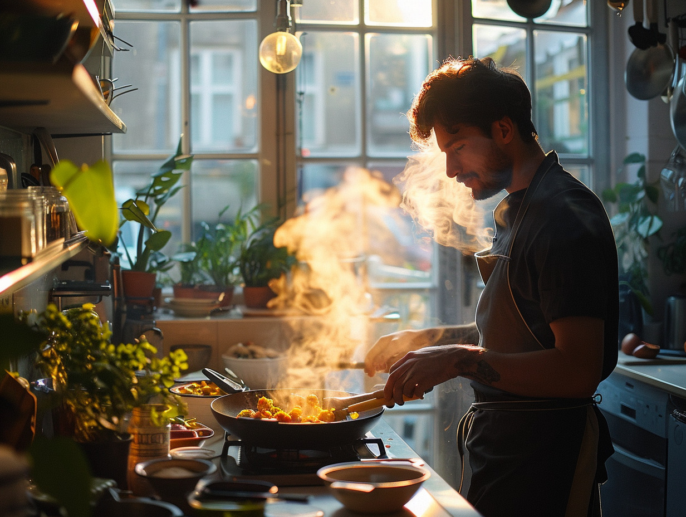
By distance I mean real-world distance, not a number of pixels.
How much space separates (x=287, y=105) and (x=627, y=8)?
190 centimetres

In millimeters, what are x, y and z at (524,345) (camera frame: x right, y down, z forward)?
(461, 220, 1646)

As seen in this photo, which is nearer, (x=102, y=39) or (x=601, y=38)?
(x=102, y=39)

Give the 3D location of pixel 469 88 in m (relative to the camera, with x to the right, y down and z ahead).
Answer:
(0.33, -0.45, 1.70)

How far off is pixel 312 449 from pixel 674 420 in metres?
1.61

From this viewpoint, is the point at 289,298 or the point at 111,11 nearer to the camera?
the point at 111,11

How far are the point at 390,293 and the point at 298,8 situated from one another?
5.14 feet

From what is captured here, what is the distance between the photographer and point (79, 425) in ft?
3.85

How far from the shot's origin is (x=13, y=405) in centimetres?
80

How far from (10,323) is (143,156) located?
2747 millimetres

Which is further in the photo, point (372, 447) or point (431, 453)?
point (431, 453)

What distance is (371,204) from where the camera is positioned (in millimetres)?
3406

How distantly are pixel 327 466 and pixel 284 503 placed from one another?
0.81 feet

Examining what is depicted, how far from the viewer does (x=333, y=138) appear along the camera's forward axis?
3424 mm

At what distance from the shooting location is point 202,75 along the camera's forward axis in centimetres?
329

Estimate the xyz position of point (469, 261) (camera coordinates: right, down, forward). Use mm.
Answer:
(664, 16, 3391)

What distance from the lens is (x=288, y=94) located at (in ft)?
10.8

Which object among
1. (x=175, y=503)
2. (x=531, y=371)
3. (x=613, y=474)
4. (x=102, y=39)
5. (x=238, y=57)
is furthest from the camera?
(x=238, y=57)

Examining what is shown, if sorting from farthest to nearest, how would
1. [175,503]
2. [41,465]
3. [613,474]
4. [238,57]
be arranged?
[238,57] → [613,474] → [175,503] → [41,465]

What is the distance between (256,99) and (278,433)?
2.26m

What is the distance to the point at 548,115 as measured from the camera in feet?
11.7

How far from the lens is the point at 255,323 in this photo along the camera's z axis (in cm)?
289

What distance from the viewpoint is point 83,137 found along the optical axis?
2957mm
